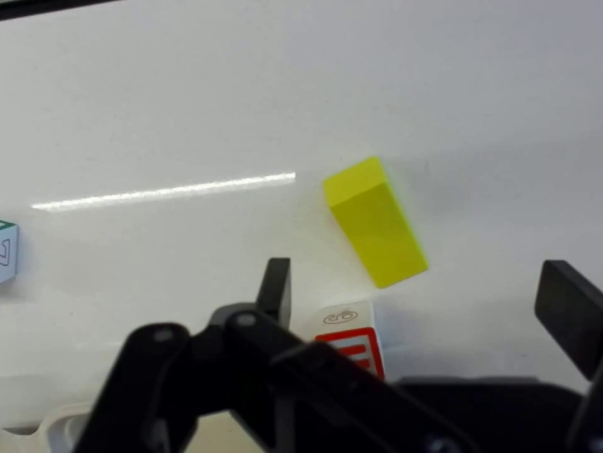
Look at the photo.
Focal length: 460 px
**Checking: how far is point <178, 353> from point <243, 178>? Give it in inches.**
5.6 in

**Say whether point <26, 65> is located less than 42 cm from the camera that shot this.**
yes

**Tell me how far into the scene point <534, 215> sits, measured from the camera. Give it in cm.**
22.0 cm

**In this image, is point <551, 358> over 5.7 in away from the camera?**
yes

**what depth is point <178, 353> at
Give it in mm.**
103 mm

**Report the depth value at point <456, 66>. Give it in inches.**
8.2 in

